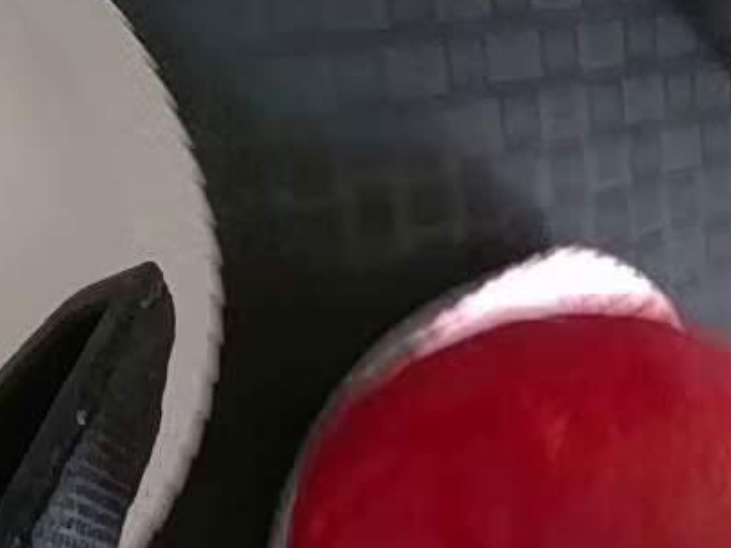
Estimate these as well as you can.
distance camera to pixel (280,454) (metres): 0.19
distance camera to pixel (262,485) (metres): 0.19
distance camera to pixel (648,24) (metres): 0.22
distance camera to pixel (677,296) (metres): 0.23
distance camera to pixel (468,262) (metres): 0.20
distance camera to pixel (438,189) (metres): 0.20
